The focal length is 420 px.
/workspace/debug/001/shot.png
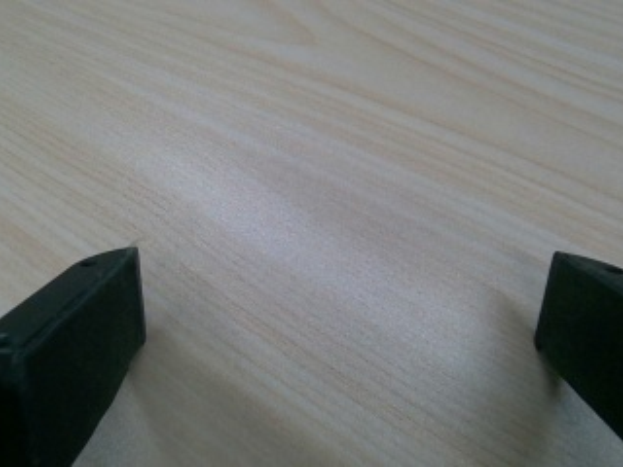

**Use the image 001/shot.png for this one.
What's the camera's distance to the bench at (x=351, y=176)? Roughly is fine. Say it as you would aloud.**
twelve centimetres

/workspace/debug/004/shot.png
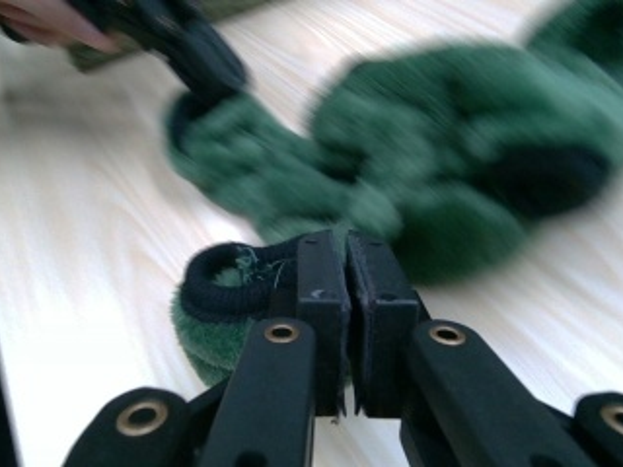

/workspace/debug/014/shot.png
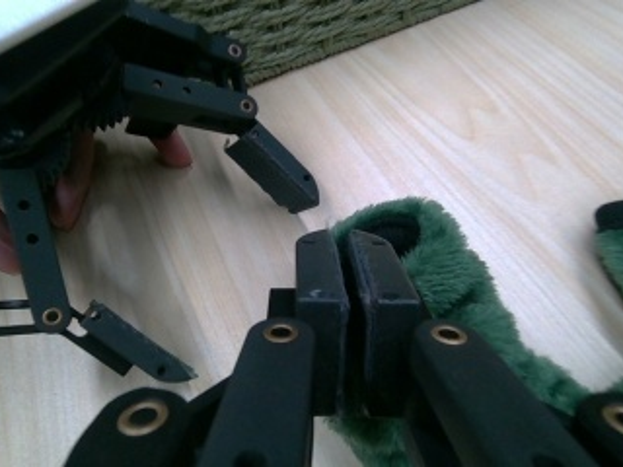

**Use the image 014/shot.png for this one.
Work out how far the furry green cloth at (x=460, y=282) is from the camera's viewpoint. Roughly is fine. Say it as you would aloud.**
eleven centimetres

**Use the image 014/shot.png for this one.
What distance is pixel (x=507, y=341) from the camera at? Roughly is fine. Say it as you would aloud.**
eleven centimetres

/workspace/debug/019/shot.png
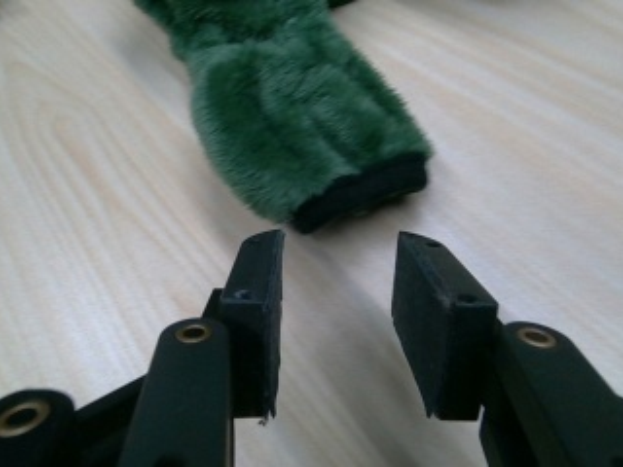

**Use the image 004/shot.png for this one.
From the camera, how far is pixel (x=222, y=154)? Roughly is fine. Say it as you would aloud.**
twenty-two centimetres

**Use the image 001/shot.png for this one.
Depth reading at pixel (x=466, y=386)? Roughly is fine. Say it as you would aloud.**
ten centimetres

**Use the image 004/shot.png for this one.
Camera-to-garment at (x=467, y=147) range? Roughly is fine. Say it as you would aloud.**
eighteen centimetres

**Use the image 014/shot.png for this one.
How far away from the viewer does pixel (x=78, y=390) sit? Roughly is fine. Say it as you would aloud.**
sixteen centimetres

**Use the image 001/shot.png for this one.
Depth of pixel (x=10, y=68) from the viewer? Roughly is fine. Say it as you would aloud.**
fourteen centimetres

